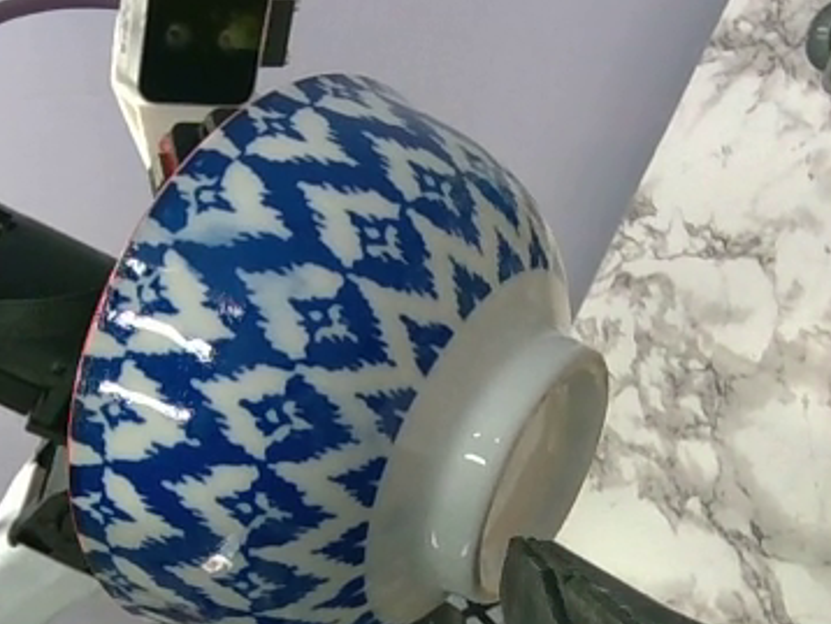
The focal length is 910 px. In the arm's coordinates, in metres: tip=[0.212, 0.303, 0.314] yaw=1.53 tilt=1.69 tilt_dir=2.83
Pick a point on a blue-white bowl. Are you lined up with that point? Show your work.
Blue-white bowl: at (335, 388)
Spot straight below the gripper: (247, 561)
Error right in the image ~ 0.034 m
Error up in the image ~ 0.001 m
Image right, in the arm's axes = (cos(yaw), sin(yaw)) = (cos(1.53), sin(1.53)) = (0.041, 0.999)
Image up, in the arm's axes = (-sin(yaw), cos(yaw)) = (-0.999, 0.041)
Move = error right * image right + error up * image up = 0.034 * (0.041, 0.999) + 0.001 * (-0.999, 0.041) = (0.000, 0.034) m
Goal = tip + move = (0.212, 0.303) + (0.000, 0.034) = (0.212, 0.337) m
Length of the move = sqrt(0.000**2 + 0.034**2) = 0.034 m
Lined up (within 0.02 m)? 0.034 >= 0.02, so no
